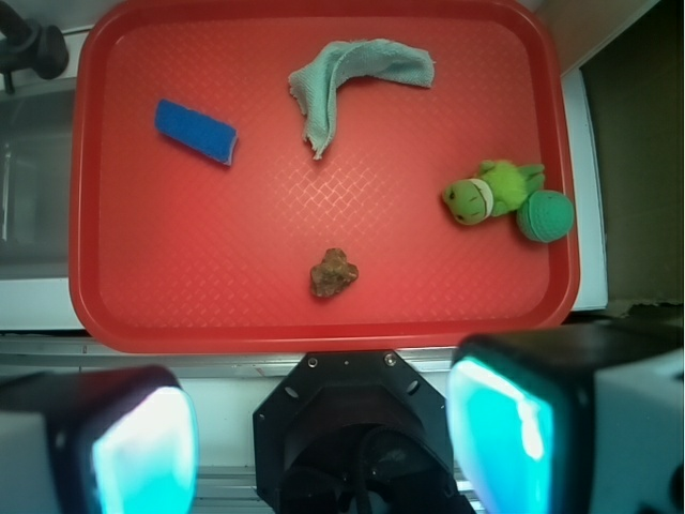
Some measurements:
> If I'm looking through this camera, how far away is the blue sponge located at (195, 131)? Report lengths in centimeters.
26.6cm
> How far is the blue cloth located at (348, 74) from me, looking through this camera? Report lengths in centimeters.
26.9cm
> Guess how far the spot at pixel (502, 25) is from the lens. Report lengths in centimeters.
29.2cm
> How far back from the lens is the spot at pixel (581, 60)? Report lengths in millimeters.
261mm
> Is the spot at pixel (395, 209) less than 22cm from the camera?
no
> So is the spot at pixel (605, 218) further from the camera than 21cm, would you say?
yes
